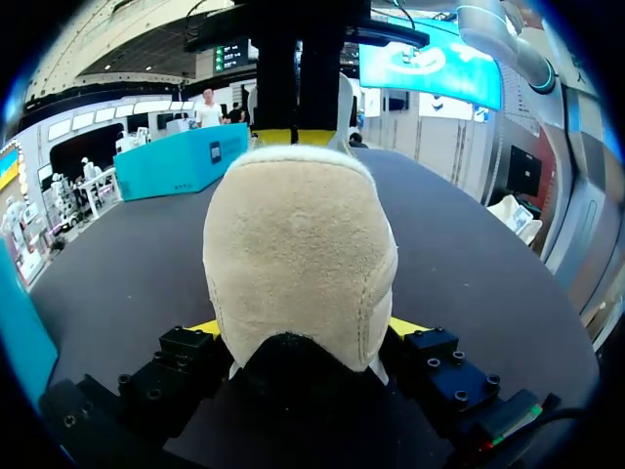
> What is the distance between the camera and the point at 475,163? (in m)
about 2.324 meters
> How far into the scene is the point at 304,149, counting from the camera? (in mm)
about 62 millimeters
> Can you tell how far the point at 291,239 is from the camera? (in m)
about 0.062 meters
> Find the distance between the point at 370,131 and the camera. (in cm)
about 580.7 centimeters
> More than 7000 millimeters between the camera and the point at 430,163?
nope
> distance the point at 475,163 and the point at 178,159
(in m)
about 3.638 meters
